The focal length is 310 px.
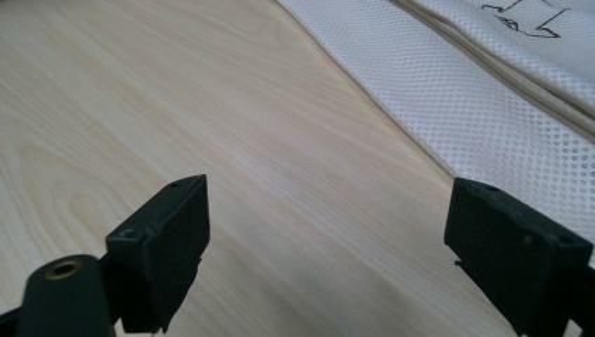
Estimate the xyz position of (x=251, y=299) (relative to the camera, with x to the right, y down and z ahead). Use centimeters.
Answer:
(-1.8, 5.2, 12.0)

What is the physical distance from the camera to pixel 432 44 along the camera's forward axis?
0.195m

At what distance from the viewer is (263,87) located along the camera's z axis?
19.6cm

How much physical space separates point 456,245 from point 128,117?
0.182 m

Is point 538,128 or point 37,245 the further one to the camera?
point 538,128

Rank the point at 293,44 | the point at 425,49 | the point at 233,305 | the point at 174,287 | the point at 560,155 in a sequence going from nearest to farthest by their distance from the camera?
the point at 174,287, the point at 233,305, the point at 560,155, the point at 425,49, the point at 293,44

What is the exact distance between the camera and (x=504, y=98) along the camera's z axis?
167 millimetres

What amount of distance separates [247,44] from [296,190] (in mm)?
132

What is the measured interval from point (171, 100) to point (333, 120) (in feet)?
0.330

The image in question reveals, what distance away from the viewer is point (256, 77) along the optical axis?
0.202 meters

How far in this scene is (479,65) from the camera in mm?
184

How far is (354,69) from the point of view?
196mm

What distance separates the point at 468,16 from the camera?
0.196 meters

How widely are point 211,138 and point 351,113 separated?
0.083 m

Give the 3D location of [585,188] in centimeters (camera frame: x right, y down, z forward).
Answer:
(13.1, 0.9, 13.8)

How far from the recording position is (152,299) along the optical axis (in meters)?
0.063

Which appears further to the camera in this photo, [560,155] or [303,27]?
[303,27]

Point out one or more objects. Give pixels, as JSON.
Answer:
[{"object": "mesh bag", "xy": [491, 106]}]
